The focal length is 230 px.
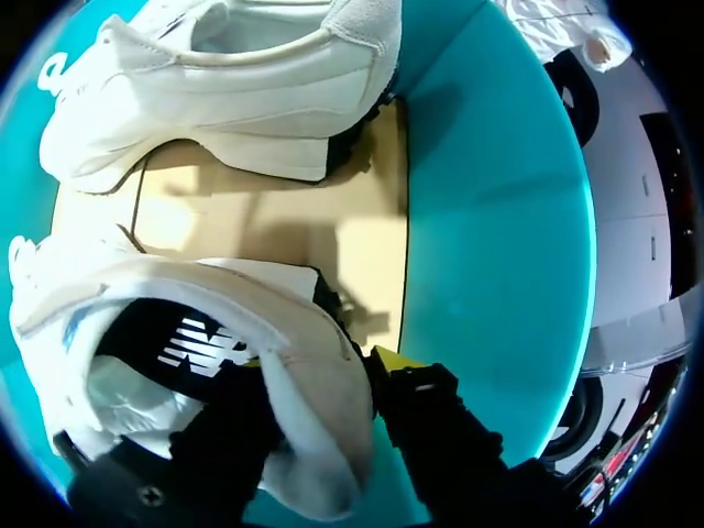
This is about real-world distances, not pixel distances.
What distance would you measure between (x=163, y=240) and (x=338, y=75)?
148 millimetres

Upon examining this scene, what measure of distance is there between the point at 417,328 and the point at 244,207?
0.142 metres

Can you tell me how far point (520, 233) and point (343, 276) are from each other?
113 millimetres

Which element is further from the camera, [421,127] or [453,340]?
[421,127]

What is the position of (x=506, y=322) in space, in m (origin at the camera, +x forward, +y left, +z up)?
(0.080, -0.069, -0.026)

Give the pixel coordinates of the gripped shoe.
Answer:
[276, 319]

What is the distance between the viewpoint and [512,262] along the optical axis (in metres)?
0.081

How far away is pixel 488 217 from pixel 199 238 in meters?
0.171

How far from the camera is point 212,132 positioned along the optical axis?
0.097 metres

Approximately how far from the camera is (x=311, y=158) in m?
0.128

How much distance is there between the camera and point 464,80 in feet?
0.317

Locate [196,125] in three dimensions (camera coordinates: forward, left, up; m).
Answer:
(0.085, 0.075, 0.069)

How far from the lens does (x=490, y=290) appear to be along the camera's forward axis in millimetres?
92

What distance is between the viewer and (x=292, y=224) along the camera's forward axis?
0.151 metres

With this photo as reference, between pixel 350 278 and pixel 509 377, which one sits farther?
pixel 350 278

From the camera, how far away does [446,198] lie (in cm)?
12.8

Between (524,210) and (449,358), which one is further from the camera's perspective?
(449,358)

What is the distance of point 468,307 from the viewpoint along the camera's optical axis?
0.106 metres
